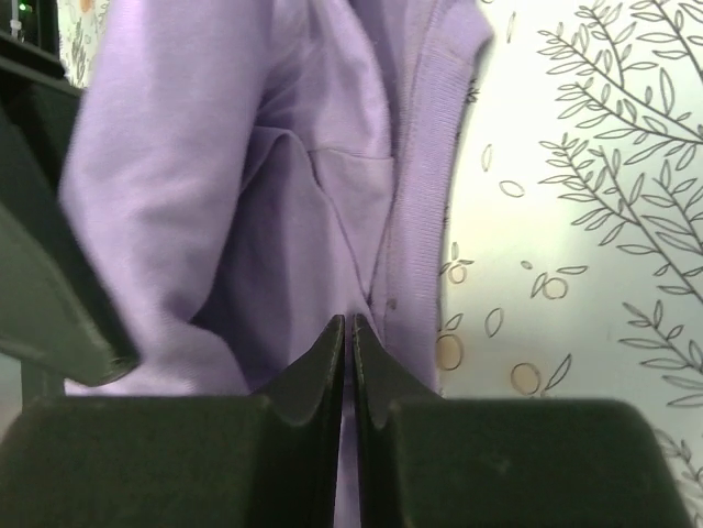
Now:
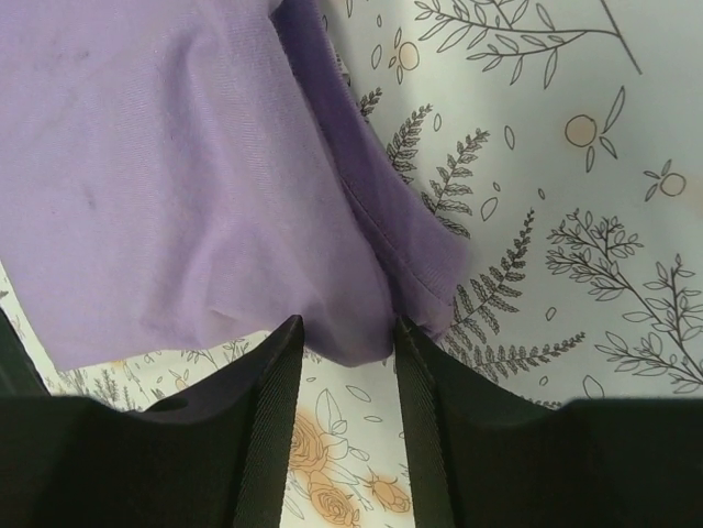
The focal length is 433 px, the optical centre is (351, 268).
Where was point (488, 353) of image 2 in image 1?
out of view
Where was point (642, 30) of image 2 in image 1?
out of view
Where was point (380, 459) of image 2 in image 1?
out of view
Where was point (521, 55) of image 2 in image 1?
out of view
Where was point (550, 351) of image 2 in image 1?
out of view
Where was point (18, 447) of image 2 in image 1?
on the gripper
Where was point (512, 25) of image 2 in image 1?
out of view
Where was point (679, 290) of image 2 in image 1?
out of view
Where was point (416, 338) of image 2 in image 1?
on the gripper
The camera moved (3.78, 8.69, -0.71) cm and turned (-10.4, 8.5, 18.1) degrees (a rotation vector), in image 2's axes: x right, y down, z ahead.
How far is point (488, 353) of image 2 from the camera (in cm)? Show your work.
In image 1: out of view, so can't triangulate
Estimated depth ≈ 15.5 cm
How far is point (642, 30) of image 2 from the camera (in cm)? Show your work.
In image 1: out of view, so can't triangulate
Estimated depth ≈ 10.7 cm
